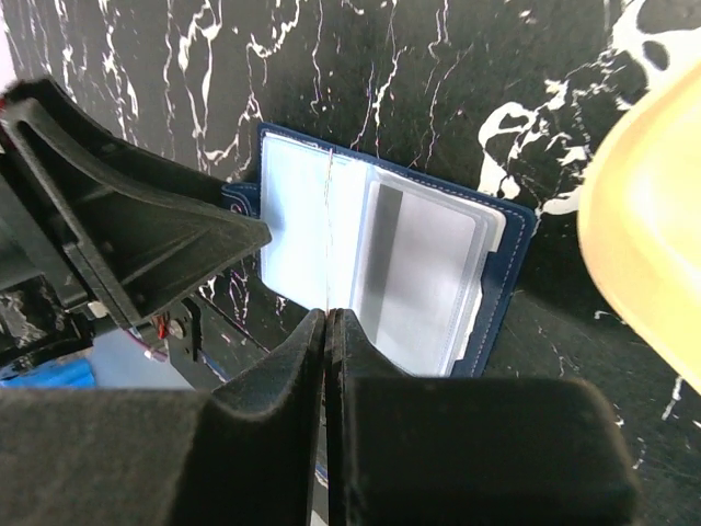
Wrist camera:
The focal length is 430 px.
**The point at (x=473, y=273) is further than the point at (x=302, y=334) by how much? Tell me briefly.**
About 67mm.

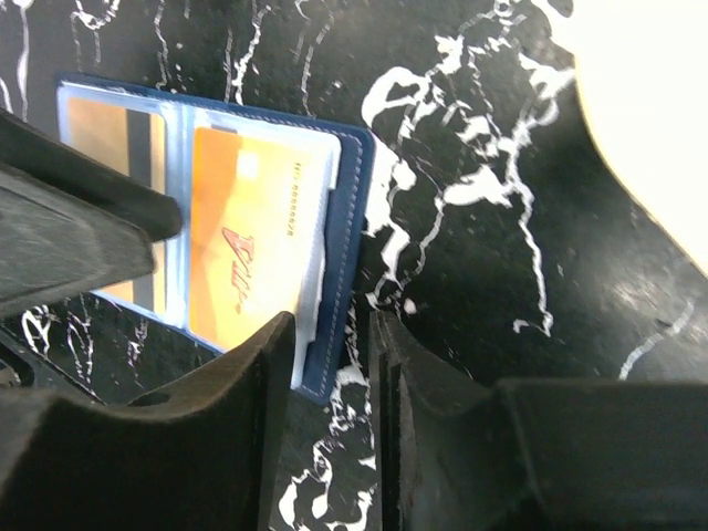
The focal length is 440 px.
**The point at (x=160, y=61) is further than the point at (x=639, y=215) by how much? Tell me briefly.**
About 58mm.

